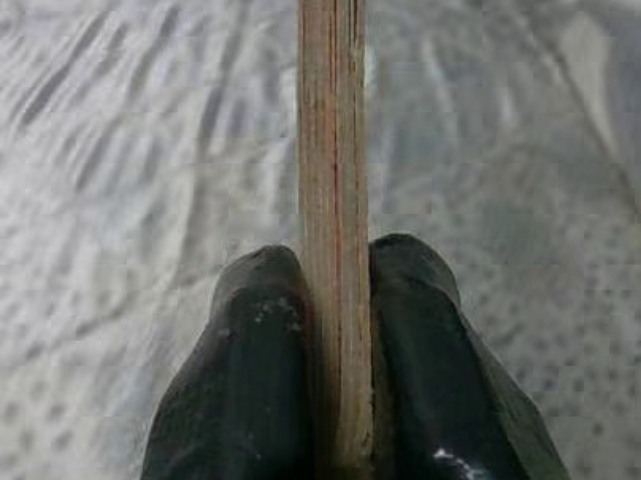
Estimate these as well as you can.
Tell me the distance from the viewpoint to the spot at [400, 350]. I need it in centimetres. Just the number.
6.7
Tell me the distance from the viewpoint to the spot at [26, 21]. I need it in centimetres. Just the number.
63.0
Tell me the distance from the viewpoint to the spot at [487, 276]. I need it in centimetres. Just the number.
43.5
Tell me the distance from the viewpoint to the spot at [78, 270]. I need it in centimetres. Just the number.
38.4
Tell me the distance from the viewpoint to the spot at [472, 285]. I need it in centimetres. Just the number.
42.5
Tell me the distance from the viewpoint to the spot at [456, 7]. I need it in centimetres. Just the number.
80.8
